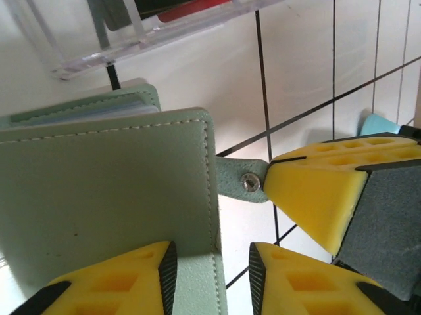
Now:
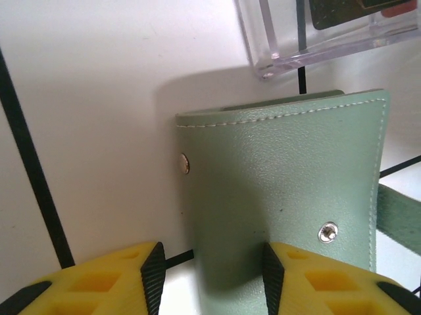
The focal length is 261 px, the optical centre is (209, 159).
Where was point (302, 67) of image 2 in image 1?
[112, 66]
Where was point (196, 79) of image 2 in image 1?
out of view
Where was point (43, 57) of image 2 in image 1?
out of view
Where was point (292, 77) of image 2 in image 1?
[100, 76]
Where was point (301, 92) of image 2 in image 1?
[114, 89]
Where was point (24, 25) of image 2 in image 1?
out of view
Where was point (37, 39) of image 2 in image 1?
out of view
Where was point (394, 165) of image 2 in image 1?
[232, 145]
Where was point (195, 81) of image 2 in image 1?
out of view
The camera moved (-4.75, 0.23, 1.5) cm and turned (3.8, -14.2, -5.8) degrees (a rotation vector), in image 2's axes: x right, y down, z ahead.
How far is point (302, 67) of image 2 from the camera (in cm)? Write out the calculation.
Match in image 1: (112, 66)
Lens distortion: small
Corrected for the turn = (112, 66) rotated by (-3.8, 14.2, 5.8) degrees = (190, 84)
Shift in x = 190 - 302 = -112 px
Pixels from centre = 190 - 209 = -19 px
Depth = (focal length * move right - pixels from centre * move ahead) / shift = (261 * (-4.75) - (-19) * 1.5) / (-112) = (-1239.75 - (-28.5)) / (-112) = -1211.25 / (-112) = 10.8 cm
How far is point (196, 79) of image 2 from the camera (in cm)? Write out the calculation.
Match in image 1: out of view, so can't triangulate
Estimated depth: about 8.7 cm
